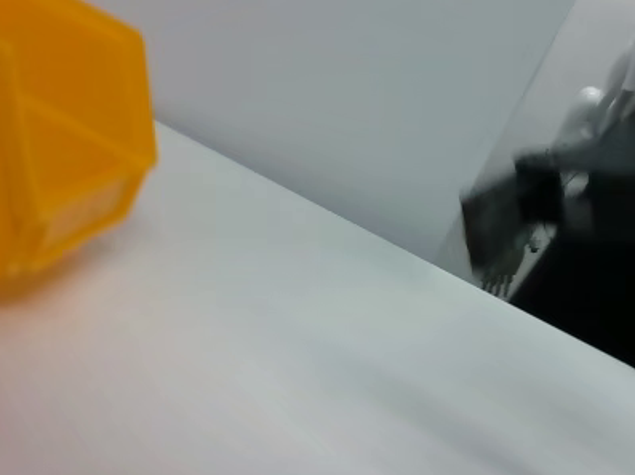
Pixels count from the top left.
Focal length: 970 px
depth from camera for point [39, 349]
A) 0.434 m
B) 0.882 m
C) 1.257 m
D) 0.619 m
A
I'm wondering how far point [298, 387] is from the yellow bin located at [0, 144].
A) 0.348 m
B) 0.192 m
B
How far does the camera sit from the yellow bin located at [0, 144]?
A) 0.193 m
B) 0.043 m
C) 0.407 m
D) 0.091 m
C
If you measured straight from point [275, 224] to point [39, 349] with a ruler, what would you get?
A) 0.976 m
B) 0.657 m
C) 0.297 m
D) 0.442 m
C
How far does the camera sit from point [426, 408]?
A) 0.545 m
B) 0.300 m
A
